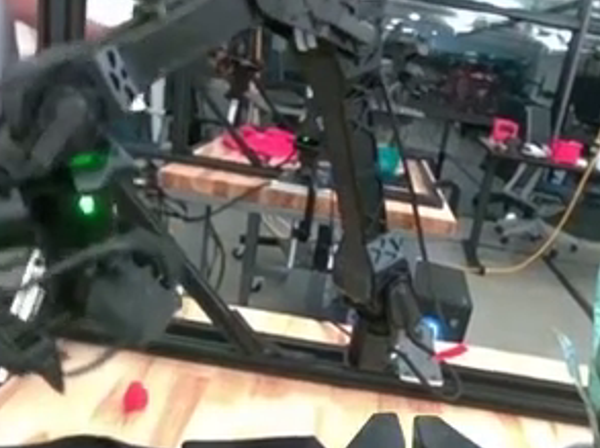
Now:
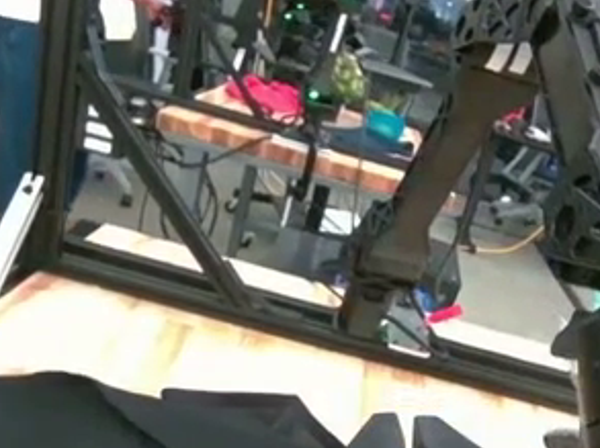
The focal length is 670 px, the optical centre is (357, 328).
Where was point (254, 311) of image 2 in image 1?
[266, 357]
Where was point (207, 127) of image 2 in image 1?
[208, 181]
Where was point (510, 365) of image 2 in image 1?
[523, 384]
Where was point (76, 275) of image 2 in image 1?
[93, 338]
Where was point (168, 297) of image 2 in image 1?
[183, 352]
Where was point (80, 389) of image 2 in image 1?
out of view
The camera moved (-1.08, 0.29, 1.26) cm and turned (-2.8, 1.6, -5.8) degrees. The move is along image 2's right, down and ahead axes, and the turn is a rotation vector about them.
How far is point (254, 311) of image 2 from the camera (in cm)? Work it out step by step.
Match in image 1: (266, 357)
Lens distortion: small
With the camera's turn undone = (266, 357) rotated by (2.8, -1.6, 5.8) degrees = (246, 314)
Shift in x = 246 - 254 = -8 px, too small to triangulate
Depth ≈ 74.2 cm
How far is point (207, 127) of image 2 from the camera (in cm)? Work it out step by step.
Match in image 1: (208, 181)
Lens distortion: small
With the camera's turn undone = (208, 181) rotated by (2.8, -1.6, 5.8) degrees = (204, 130)
Shift in x = 204 - 207 = -3 px, too small to triangulate
Depth ≈ 164.1 cm
